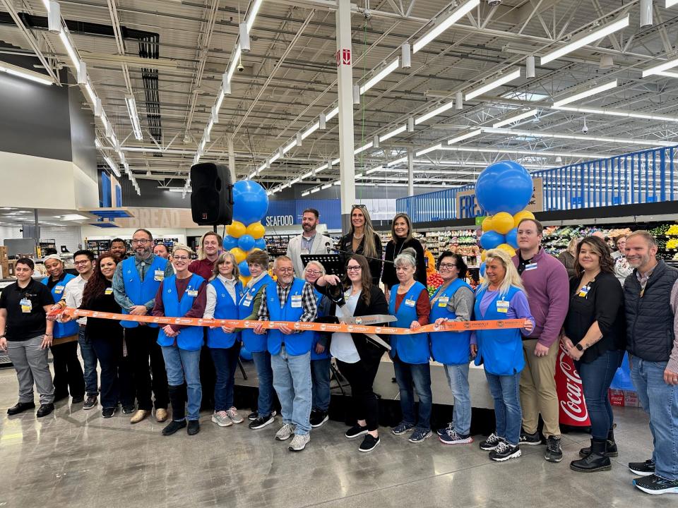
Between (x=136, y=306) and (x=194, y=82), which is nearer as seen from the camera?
(x=136, y=306)

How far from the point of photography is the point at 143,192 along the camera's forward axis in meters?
26.7

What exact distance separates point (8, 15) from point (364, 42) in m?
7.46

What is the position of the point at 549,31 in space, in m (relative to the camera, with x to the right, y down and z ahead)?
(4.61, -4.88, 9.39)

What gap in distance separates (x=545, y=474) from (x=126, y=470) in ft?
9.32

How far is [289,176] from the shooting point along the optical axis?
26.4 m

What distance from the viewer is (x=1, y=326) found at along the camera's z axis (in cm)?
404

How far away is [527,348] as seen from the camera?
2.99 meters

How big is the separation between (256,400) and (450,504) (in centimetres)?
208

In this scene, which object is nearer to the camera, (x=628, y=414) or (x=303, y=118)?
(x=628, y=414)

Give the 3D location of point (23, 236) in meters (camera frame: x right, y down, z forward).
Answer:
(-12.07, -0.66, 16.39)

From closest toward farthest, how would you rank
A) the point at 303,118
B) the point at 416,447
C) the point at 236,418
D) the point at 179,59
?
the point at 416,447 < the point at 236,418 < the point at 179,59 < the point at 303,118

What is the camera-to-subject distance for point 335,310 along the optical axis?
3.33 m

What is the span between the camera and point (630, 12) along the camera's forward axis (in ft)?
31.1

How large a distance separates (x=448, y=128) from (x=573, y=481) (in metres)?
18.2

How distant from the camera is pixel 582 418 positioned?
127 inches

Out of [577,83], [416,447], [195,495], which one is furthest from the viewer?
[577,83]

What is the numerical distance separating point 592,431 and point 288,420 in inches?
85.2

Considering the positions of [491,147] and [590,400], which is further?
[491,147]

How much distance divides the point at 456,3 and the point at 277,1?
3028 millimetres

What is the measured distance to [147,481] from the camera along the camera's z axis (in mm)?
2865

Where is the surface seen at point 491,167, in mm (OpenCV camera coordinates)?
(1651, -939, 4648)

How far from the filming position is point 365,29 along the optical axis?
8750mm
